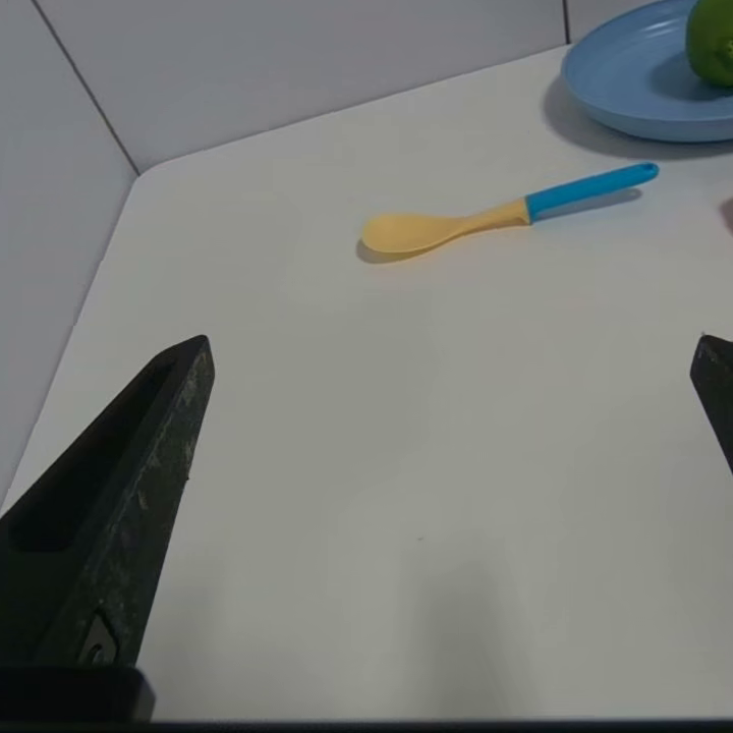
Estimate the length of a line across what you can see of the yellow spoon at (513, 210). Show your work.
Real size ~ 16.1 cm
Edge pixels: (362, 241), (629, 188)
Apparent size = sqrt((629 - 362)**2 + (241 - 188)**2) = 272 px
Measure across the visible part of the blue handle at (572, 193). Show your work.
Real size ~ 7.6 cm
Edge pixels: (527, 209), (654, 165)
Apparent size = sqrt((654 - 527)**2 + (209 - 165)**2) = 134 px
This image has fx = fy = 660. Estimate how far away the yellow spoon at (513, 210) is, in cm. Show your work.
Depth = focal length * real size / apparent size = 660 * 16.1 / 272 = 39.1 cm
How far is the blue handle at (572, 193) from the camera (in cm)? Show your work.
Depth = focal length * real size / apparent size = 660 * 7.6 / 134 = 37.4 cm
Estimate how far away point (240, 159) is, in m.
0.567
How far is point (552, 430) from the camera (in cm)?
29.1
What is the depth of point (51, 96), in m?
0.491
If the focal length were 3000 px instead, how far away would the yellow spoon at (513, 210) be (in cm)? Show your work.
Depth = focal length * real size / apparent size = 3000 * 16.1 / 272 = 177.6 cm
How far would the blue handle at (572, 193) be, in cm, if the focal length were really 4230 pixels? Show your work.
Depth = focal length * real size / apparent size = 4230 * 7.6 / 134 = 239.9 cm
